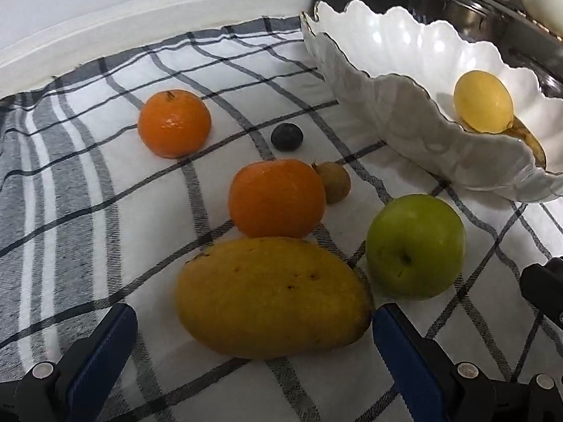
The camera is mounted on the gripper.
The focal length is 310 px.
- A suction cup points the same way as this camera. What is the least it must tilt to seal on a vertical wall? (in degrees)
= 50
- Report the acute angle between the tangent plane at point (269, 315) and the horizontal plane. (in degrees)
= 27
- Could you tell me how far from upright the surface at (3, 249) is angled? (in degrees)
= 90
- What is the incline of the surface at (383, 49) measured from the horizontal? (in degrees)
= 44
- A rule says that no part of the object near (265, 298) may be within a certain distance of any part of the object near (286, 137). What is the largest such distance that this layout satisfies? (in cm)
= 9.3
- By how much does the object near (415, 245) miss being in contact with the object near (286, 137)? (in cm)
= 8.6
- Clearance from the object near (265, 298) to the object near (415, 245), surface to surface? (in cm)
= 1.5
